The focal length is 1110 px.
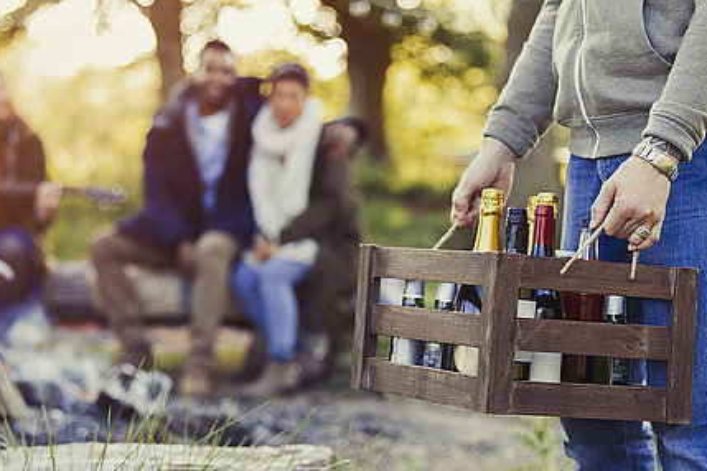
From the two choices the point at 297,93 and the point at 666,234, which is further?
the point at 297,93

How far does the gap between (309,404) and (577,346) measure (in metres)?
3.87

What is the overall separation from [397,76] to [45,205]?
9.14 metres

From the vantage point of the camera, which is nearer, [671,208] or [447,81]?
[671,208]

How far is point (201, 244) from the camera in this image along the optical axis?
18.6ft

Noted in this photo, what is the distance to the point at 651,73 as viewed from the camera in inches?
71.9

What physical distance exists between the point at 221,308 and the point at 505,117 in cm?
376

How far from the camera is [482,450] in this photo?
4.68 m

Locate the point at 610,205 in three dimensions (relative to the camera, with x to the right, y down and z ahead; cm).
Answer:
(39, -5, 168)

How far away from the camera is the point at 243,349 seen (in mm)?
7126

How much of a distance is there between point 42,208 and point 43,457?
362cm

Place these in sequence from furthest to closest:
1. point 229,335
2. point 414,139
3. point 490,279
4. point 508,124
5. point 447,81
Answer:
point 414,139 > point 447,81 > point 229,335 > point 508,124 > point 490,279

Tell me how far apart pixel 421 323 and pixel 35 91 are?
13656 mm

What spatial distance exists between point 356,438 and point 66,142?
11.8m

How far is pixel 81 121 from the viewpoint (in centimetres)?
1549

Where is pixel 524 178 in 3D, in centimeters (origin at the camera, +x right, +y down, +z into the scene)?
(96, -32, 620)

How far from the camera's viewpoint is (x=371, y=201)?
10.1 meters

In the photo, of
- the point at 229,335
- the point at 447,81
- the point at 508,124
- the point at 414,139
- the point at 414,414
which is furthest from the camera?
the point at 414,139

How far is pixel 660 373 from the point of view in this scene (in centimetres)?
176

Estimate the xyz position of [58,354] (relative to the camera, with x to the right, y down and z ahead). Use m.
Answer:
(-1.71, 0.69, 6.52)

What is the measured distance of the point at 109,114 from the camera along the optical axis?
15534 millimetres

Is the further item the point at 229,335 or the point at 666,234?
the point at 229,335

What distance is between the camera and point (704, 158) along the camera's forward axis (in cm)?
179
